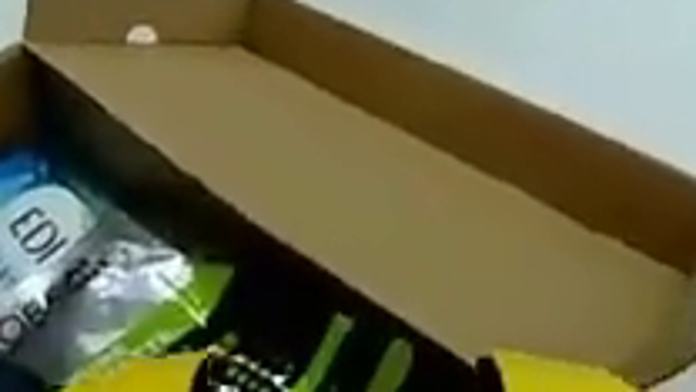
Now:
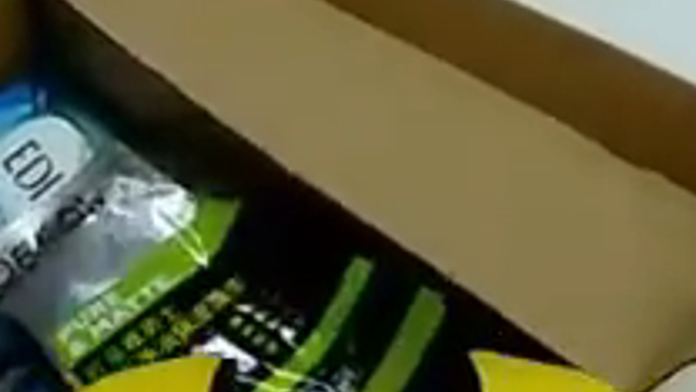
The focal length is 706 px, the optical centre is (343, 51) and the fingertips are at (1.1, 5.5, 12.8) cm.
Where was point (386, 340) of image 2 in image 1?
[364, 383]
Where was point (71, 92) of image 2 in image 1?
[73, 163]
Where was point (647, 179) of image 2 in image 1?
[599, 241]
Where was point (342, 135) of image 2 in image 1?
[323, 207]
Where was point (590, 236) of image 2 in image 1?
[543, 293]
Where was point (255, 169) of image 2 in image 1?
[245, 235]
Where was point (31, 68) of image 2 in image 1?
[35, 141]
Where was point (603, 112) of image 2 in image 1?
[561, 181]
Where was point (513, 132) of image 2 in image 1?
[477, 201]
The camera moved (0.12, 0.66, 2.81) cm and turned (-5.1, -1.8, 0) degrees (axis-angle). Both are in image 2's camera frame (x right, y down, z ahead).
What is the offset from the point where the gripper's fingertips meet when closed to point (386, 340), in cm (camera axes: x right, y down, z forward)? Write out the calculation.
Match in image 1: (364, 383)
Lens distortion: too large to triangulate
Depth by eye ≈ 15.5 cm
Right of the camera ≈ 1.0 cm
Down from the camera ≈ 6.7 cm
From the fingertips = (right, down, depth) − fingertips = (1.0, 6.7, 15.5) − (1.1, 5.5, 12.8) = (-0.1, 1.2, 2.7) cm
Is that point where the fingertips would close? no
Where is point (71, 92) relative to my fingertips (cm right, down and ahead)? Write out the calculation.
Match in image 1: (73, 163)
Lens distortion: too large to triangulate
Depth by eye ≈ 30.0 cm
Right of the camera ≈ -12.2 cm
Down from the camera ≈ 1.8 cm
From the fingertips = (right, down, depth) − fingertips = (-12.2, 1.8, 30.0) − (1.1, 5.5, 12.8) = (-13.3, -3.7, 17.2) cm
Is that point where the fingertips would close? no
